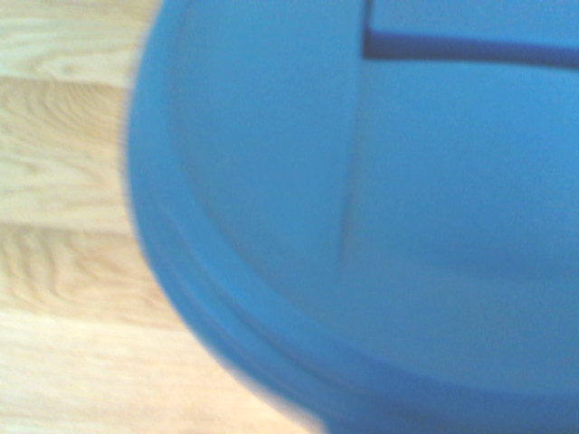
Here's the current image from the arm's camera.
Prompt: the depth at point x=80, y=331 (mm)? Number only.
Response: 293

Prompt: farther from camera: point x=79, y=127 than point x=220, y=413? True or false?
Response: true

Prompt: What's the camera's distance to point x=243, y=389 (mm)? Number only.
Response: 282

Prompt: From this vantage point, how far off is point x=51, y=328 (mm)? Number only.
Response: 293

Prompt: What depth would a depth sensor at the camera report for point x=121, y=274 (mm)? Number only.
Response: 306

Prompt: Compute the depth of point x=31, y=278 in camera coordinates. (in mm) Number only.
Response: 305

